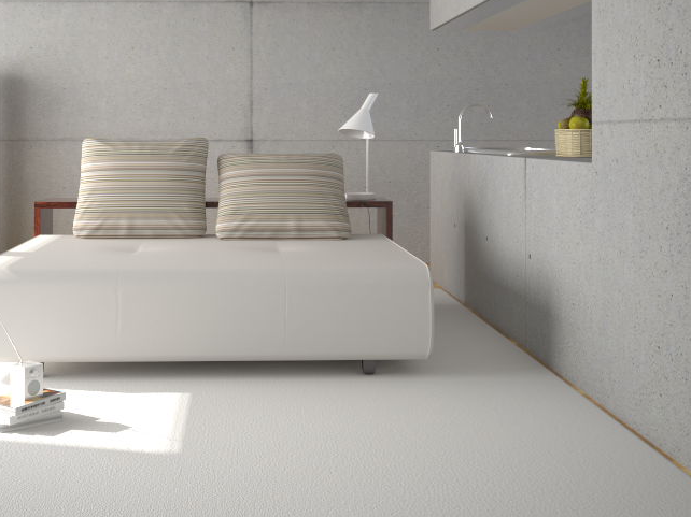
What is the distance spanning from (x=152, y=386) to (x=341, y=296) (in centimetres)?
95

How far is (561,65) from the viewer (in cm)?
850

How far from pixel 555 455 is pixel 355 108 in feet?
17.2

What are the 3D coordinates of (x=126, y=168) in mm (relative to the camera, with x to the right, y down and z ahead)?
(-1327, -541, 5674)

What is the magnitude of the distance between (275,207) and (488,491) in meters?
2.75

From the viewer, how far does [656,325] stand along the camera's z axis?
11.9 feet

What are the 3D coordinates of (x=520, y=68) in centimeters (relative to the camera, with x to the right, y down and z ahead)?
(156, -169, 846)

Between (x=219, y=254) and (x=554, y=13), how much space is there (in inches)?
120

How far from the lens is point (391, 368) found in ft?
15.6

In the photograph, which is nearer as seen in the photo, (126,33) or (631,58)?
(631,58)

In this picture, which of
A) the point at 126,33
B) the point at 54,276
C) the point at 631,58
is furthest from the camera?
the point at 126,33

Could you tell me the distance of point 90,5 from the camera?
26.1 feet

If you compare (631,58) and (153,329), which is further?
(153,329)

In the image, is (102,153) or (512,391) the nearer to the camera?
(512,391)

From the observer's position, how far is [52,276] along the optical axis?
4.33m

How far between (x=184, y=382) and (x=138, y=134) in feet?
13.8

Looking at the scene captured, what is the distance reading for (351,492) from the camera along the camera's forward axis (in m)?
3.14

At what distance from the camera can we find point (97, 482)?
3.17 meters

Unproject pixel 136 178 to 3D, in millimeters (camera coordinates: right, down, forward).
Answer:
(-1258, -473, 5643)

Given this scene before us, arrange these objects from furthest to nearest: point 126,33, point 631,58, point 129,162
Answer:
point 126,33 → point 129,162 → point 631,58

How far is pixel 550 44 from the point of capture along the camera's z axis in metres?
8.47

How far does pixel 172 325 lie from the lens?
4.40m

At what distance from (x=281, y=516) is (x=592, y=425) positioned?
1.51 metres
